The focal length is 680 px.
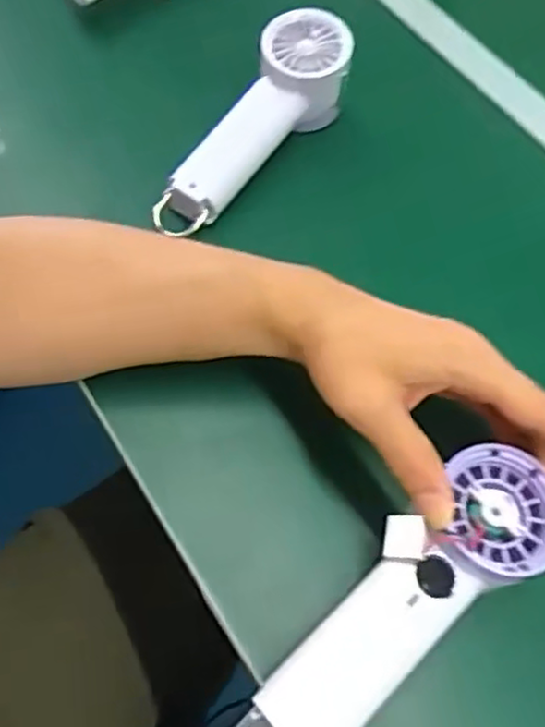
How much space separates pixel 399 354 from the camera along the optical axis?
1.103 feet

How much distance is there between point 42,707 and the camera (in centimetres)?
52.3

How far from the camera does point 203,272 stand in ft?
1.173

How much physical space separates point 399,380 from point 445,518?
6.8 centimetres

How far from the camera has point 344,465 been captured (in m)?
0.421

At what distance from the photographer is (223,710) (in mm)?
1001

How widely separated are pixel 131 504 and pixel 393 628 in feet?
1.547

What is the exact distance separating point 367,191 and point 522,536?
0.961 ft

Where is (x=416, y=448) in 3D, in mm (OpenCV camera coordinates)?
(68, 39, 332)

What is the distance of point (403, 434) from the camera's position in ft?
1.092

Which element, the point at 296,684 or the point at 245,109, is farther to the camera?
the point at 245,109

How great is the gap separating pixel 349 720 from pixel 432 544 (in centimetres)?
8.6

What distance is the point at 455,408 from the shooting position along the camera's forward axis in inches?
16.67

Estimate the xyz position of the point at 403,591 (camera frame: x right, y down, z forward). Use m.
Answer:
(0.061, 0.107, 0.335)

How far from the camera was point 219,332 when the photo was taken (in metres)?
0.362

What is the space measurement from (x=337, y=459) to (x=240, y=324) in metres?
0.116

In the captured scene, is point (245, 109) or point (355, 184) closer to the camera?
point (245, 109)

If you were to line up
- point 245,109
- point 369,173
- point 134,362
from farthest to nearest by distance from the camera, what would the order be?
point 369,173 > point 245,109 > point 134,362

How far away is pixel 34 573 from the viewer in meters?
0.547

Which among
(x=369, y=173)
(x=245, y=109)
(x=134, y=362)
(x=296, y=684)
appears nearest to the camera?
(x=296, y=684)

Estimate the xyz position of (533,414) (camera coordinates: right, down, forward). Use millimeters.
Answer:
(126, 24, 341)

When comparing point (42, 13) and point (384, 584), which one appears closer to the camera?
point (384, 584)

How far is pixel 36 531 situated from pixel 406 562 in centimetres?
34.4
